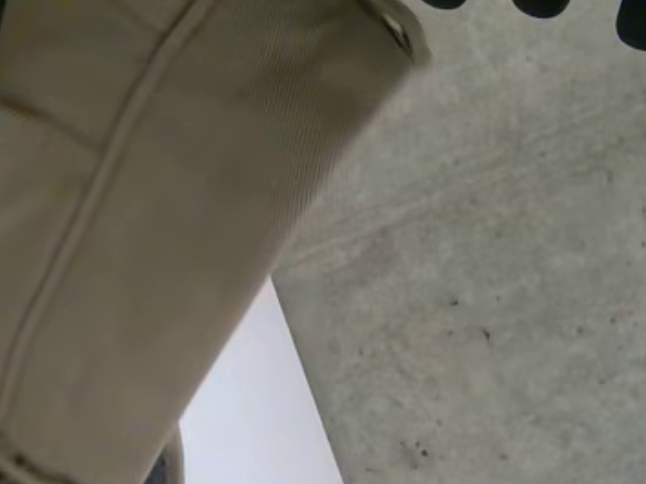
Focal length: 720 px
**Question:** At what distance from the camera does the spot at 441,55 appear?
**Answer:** 691 millimetres.

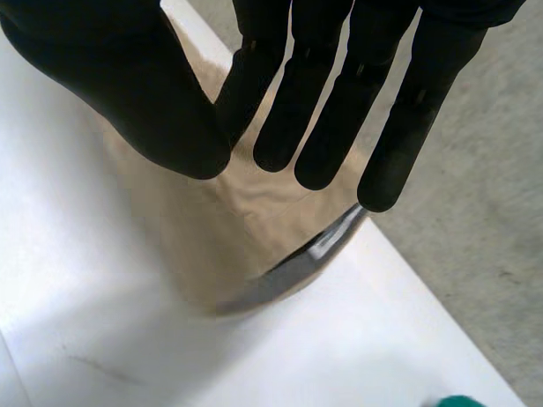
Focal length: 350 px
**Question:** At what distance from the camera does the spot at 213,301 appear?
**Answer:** 276 millimetres.

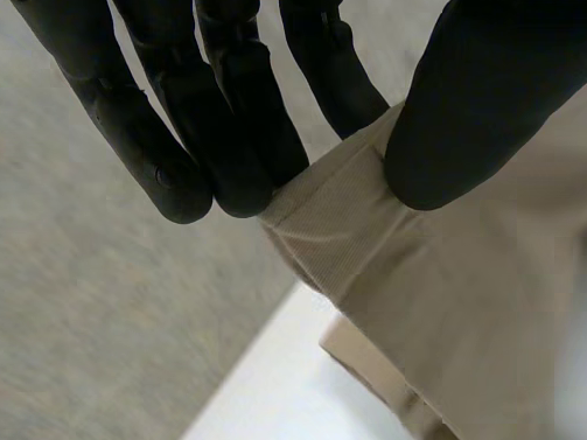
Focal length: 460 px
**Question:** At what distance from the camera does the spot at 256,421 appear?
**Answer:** 520 millimetres.

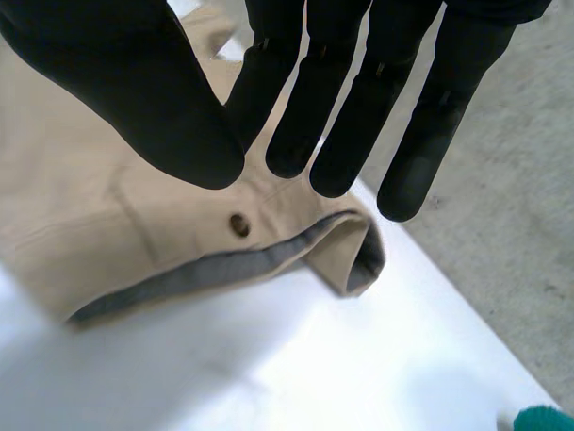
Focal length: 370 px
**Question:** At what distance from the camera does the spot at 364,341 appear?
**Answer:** 305 millimetres.

